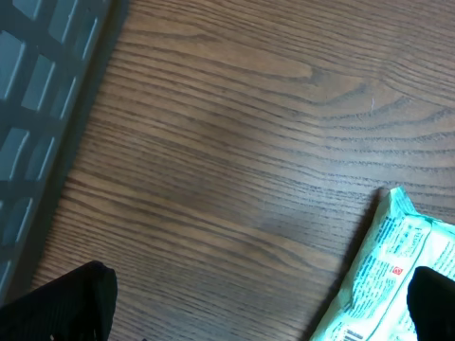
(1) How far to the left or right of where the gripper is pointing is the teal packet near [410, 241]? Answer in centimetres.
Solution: right by 9.1 cm
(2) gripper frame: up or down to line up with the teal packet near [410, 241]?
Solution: down
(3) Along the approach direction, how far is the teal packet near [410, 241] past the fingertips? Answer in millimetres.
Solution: approximately 75 mm
